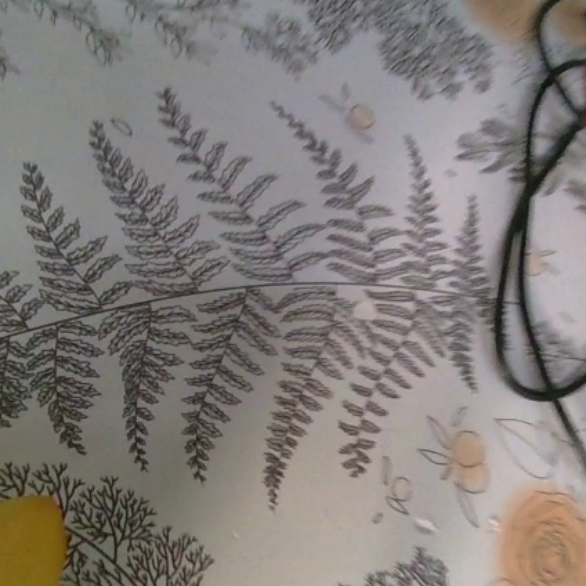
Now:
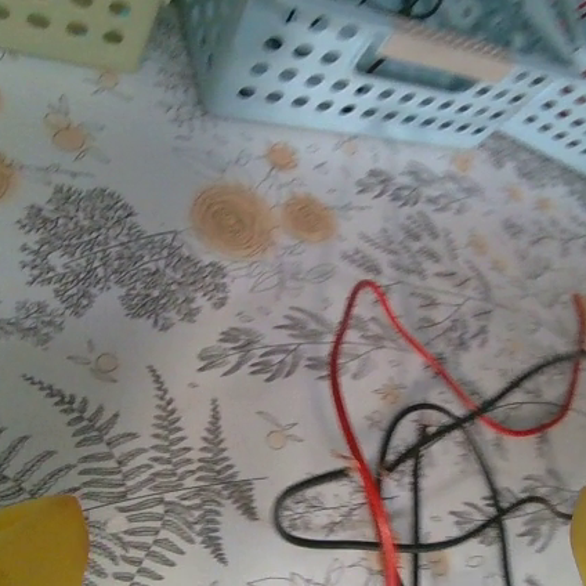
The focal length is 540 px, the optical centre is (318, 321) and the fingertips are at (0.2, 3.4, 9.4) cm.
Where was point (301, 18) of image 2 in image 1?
out of view
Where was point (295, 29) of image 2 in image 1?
out of view
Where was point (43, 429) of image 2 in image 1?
[291, 172]
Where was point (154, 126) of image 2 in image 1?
out of view
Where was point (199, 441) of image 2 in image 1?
[454, 241]
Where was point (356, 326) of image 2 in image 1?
out of view
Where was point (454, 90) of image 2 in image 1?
out of view
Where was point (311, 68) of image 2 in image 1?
out of view
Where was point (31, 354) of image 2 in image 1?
[280, 80]
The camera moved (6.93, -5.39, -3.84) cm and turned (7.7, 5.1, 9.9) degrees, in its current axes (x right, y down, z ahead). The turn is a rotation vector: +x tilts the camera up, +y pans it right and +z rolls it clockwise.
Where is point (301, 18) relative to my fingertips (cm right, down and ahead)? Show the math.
In image 1: out of view, so can't triangulate
Depth ~ 22.0 cm
Right of the camera ~ -0.7 cm
Down from the camera ~ -12.5 cm
From the fingertips = (right, down, depth) - fingertips = (-0.7, -12.5, 22.0) - (0.2, 3.4, 9.4) = (-0.9, -15.9, 12.6) cm
Is that point where the fingertips would close? no
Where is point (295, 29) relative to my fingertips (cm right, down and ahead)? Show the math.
In image 1: out of view, so can't triangulate
Depth ~ 22.5 cm
Right of the camera = (x - centre x) * depth / focal length = (295 - 318) * 22.5 / 540 = -1.0 cm
Down from the camera = (y - centre y) * depth / focal length = (29 - 321) * 22.5 / 540 = -12.2 cm
From the fingertips = (right, down, depth) - fingertips = (-1.0, -12.2, 22.5) - (0.2, 3.4, 9.4) = (-1.2, -15.6, 13.1) cm
Is that point where the fingertips would close? no
